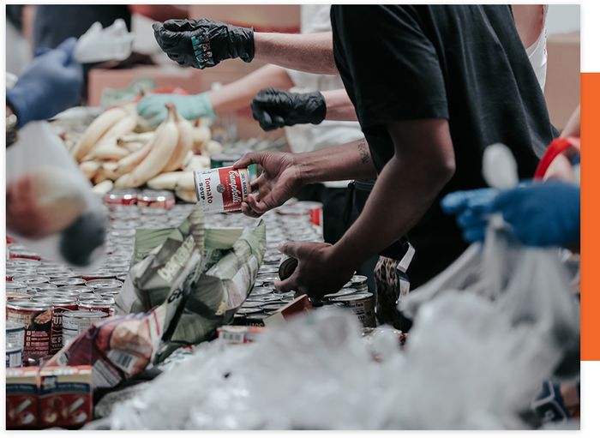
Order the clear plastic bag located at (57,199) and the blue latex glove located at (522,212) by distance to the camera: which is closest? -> The nearer one is the blue latex glove.
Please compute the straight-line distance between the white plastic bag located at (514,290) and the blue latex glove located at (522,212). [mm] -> That's roughly 98mm.
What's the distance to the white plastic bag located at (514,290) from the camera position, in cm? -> Somewhere near 146.3cm.
